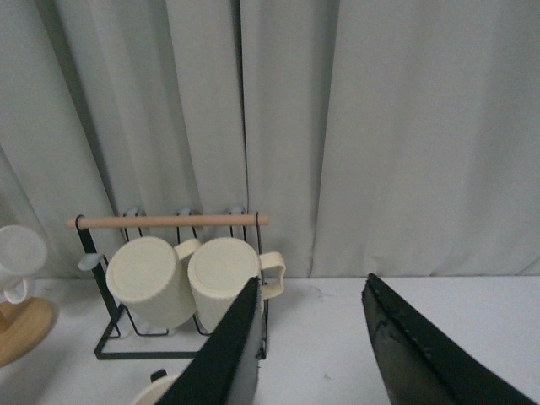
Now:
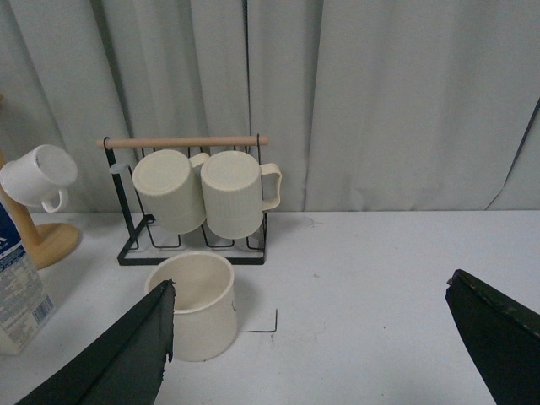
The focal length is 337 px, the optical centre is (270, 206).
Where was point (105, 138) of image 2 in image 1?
[78, 217]
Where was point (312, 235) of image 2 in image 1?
[321, 314]
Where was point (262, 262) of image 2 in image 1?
[264, 356]
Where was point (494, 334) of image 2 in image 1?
on the gripper
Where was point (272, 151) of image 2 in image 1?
[273, 221]
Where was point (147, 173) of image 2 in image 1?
[124, 271]
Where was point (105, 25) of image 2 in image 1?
[77, 85]
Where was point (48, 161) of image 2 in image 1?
[9, 248]
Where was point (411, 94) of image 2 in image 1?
[437, 160]
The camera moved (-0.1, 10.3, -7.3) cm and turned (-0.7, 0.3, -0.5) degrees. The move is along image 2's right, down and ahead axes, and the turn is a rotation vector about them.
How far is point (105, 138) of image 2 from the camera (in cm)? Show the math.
Match in image 1: (78, 217)
Lens distortion: small
Without the rotation = (78, 217) rotated by (0.7, -0.3, 0.5) degrees = (76, 211)
Parallax in y = 211 - 138 = 73 px
Pixels from centre = 211 - 206 = 5 px
Depth = (focal length × move down - pixels from centre × move ahead) / parallax = (337 × 10.3 - 5 × (-7.3)) / 73 = (3471.1 - (-36.5)) / 73 = 3507.6 / 73 = 48.0 cm
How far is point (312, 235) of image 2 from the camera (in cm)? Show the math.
Match in image 1: (321, 314)
Lens distortion: small
Without the rotation = (321, 314) rotated by (0.7, -0.3, 0.5) degrees = (318, 310)
Parallax in y = 310 - 235 = 75 px
Pixels from centre = 310 - 206 = 104 px
Depth = (focal length × move down - pixels from centre × move ahead) / parallax = (337 × 10.3 - 104 × (-7.3)) / 75 = (3471.1 - (-759.2)) / 75 = 4230.3 / 75 = 56.4 cm
